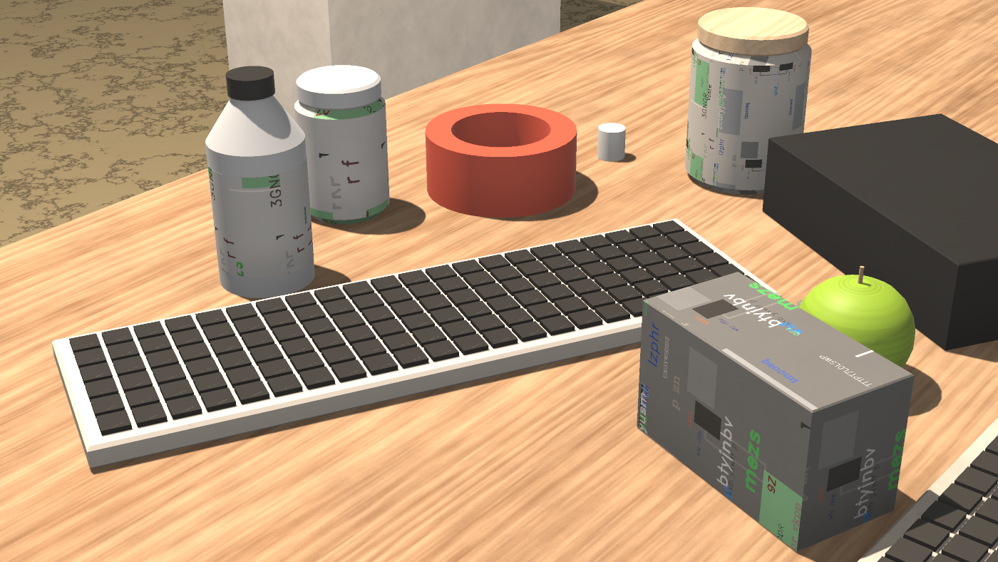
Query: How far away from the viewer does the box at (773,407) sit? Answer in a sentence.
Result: The scene depth at the box at (773,407) is 662 mm.
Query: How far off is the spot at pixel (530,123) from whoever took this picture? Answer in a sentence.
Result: From where the picture was taken, the spot at pixel (530,123) is about 1089 mm away.
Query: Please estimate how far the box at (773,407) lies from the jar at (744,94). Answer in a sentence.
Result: In the real scene, the box at (773,407) and the jar at (744,94) are separated by 416 mm, point to point.
